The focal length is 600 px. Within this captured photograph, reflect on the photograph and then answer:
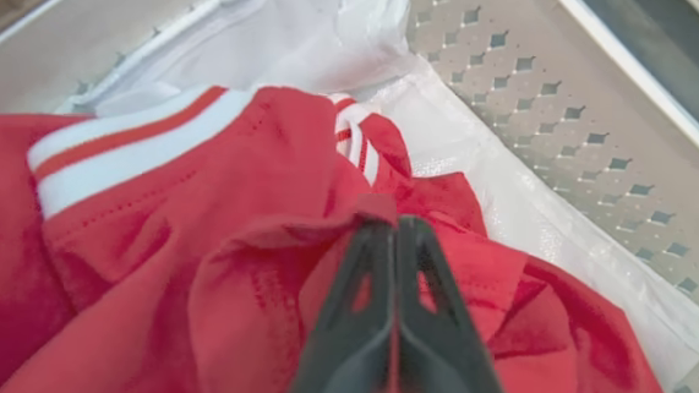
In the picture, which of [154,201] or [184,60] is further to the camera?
[184,60]

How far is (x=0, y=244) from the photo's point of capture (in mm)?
119

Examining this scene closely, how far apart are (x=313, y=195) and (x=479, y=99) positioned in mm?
119

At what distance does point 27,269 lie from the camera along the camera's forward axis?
0.122 m

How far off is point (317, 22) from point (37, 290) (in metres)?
0.121

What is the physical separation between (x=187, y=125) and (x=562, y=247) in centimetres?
15.1

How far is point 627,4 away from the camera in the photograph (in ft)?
0.567

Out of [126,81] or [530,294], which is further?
[530,294]

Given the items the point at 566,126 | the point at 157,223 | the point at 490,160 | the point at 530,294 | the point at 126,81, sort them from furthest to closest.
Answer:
1. the point at 490,160
2. the point at 566,126
3. the point at 530,294
4. the point at 126,81
5. the point at 157,223

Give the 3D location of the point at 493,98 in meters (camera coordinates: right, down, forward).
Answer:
(0.056, -0.038, 0.229)

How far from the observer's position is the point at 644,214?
0.695 ft

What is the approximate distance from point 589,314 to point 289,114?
0.118 metres

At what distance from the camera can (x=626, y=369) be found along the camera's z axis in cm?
17.9

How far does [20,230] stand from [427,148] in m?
0.151

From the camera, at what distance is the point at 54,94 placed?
147 mm

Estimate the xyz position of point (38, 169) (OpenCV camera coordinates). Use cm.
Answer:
(-6.4, -0.6, 12.6)

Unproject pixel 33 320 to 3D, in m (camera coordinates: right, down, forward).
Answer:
(-0.064, 0.025, 0.122)

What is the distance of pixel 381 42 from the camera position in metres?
0.209

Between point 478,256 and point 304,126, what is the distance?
0.214 ft

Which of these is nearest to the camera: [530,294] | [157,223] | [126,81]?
[157,223]

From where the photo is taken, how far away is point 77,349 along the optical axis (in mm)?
110

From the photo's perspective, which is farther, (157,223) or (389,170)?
(389,170)

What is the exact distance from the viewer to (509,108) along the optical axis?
228mm
